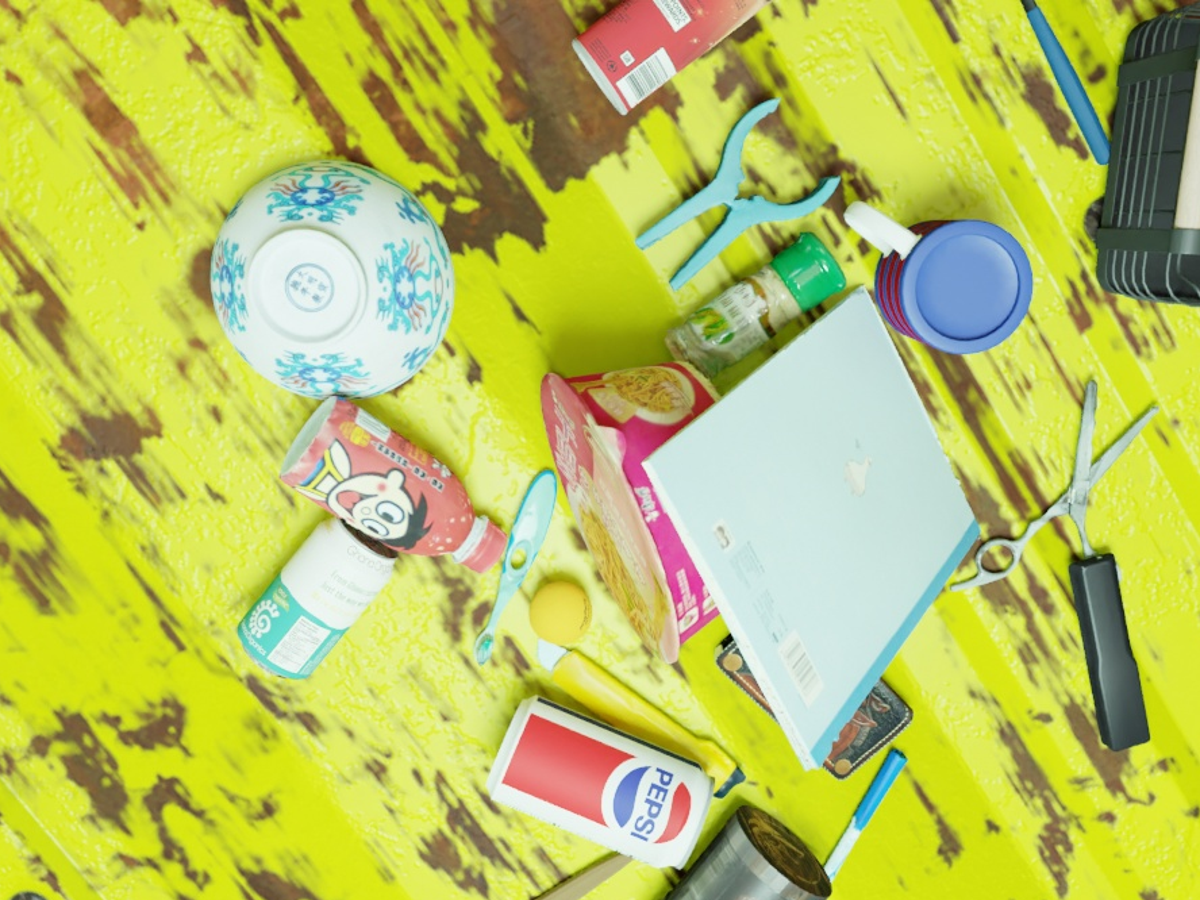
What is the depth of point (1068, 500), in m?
0.79
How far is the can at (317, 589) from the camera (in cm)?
76.4
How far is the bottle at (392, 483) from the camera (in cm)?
74.9
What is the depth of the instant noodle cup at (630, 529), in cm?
71.1
